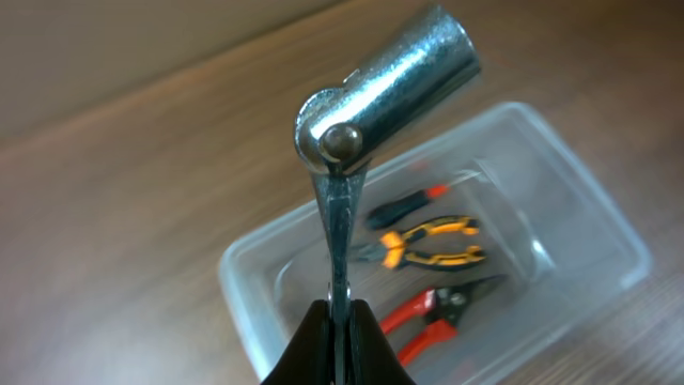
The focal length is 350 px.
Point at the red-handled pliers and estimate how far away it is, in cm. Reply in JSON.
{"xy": [440, 304], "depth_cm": 34.3}
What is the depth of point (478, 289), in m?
0.36
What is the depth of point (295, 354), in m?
0.06
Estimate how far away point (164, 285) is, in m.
0.36
